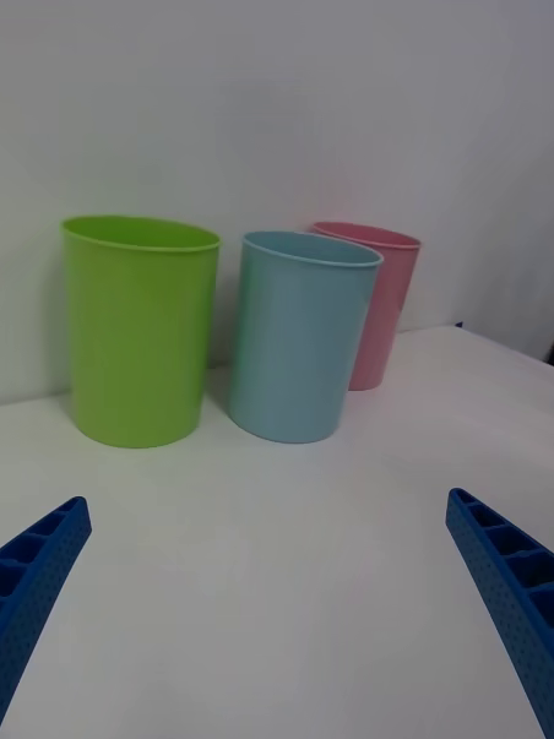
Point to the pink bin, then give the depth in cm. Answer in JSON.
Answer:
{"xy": [384, 299], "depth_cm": 63.4}

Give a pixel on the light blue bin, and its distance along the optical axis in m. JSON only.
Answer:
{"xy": [303, 336], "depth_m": 0.494}

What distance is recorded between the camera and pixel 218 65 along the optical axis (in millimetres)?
524

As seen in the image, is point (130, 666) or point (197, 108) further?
point (197, 108)

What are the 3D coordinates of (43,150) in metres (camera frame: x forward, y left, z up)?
(0.464, 0.227, 0.214)

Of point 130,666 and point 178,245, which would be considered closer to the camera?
point 130,666

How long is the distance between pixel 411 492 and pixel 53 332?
43.4 cm

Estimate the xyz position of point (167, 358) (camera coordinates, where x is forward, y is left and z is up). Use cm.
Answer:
(46.9, 10.7, 1.1)

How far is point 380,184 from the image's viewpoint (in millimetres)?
749

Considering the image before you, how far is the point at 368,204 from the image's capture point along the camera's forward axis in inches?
29.54

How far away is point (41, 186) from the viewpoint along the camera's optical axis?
1.564ft

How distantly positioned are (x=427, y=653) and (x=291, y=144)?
1.890ft

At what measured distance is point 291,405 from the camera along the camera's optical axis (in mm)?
531

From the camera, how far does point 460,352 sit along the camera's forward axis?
0.91 meters

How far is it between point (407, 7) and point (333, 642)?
748mm

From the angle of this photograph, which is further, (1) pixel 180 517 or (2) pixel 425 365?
(2) pixel 425 365

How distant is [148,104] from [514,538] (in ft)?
1.74

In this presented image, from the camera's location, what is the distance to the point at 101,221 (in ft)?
1.66

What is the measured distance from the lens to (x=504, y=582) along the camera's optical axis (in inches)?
4.21
